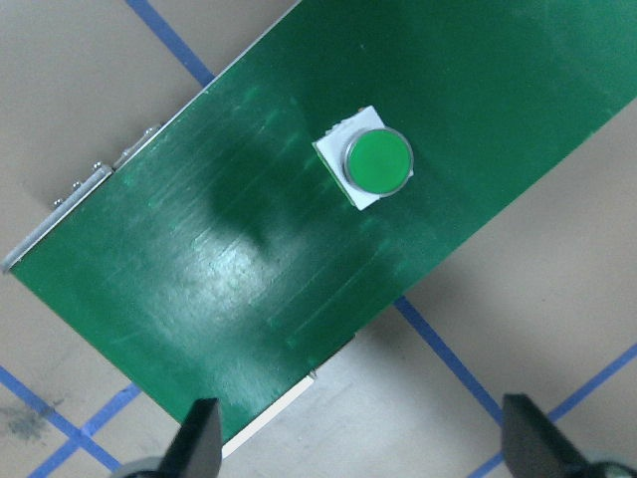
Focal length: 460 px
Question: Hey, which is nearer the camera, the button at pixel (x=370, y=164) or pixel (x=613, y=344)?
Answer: the button at pixel (x=370, y=164)

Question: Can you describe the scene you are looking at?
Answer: I'm looking down at a wide green surface, like a conveyor belt, running diagonally across a pale floor marked with blue lines. A round green button on a white square base sits on it. Dark shapes that look like my gripper's fingers show at the bottom edge.

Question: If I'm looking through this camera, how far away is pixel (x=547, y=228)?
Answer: approximately 33.1 cm

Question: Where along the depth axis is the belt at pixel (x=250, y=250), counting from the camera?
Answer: approximately 24.1 cm

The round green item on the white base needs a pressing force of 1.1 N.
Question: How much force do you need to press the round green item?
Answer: 1.1 N

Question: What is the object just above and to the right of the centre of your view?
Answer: A round green button on a white base

